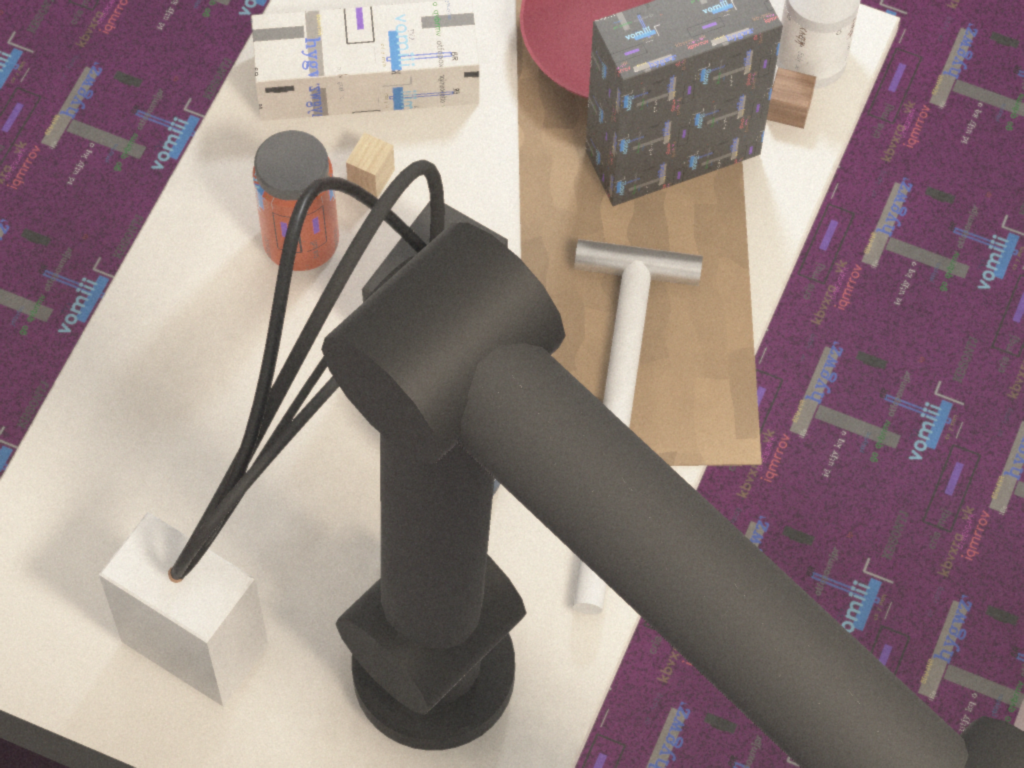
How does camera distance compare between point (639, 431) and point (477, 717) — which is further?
point (639, 431)

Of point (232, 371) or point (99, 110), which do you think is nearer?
point (232, 371)

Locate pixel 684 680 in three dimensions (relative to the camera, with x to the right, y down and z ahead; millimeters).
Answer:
(195, 335, 3065)

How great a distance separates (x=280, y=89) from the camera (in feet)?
7.927

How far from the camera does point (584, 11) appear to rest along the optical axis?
2.507 m

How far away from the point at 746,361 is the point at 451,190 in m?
0.309

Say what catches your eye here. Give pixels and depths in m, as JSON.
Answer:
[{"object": "block", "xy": [371, 164], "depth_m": 2.392}]

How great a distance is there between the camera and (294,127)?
245.8cm

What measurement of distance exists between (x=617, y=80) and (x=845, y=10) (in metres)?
0.256

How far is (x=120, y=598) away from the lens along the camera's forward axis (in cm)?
212.4

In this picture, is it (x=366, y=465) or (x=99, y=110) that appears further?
(x=99, y=110)

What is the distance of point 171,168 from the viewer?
3.357 metres

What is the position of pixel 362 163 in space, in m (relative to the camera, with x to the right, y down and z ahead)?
(-0.132, -0.194, 2.392)

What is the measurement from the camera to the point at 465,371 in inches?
63.29

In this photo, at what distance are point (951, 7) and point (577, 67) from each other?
1127mm

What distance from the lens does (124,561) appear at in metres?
2.107

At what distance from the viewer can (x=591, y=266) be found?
7.788 feet

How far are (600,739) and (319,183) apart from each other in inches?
45.26
